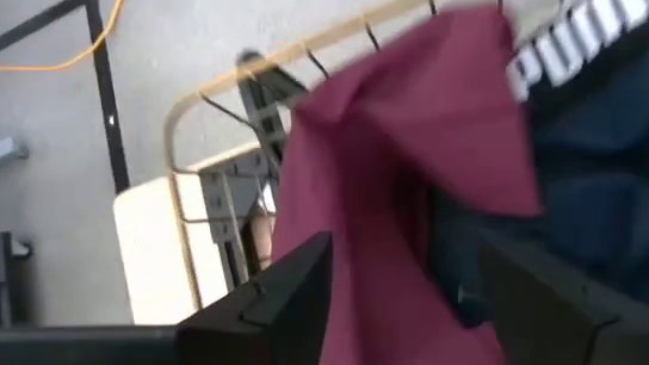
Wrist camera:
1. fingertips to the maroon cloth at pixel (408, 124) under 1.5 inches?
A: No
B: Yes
A
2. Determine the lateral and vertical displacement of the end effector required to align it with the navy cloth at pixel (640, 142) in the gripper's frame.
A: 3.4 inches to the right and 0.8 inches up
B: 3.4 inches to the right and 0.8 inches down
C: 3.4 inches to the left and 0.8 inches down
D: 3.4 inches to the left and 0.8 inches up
A
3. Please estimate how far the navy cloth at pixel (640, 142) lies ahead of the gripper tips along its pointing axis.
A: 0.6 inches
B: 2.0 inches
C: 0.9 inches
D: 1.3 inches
D
